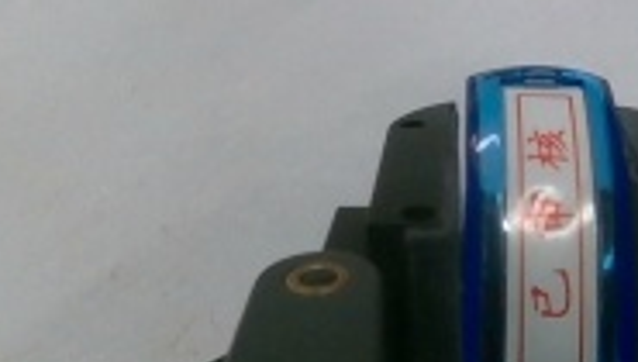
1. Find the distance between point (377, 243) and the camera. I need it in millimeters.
I'd say 85 millimeters.
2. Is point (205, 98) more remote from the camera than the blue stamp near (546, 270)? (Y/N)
Y.
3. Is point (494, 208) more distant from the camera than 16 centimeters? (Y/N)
N.
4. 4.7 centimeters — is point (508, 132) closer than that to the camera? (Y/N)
N.
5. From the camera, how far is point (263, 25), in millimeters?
Around 171 millimeters.
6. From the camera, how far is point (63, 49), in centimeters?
Looks like 17.4 centimeters.
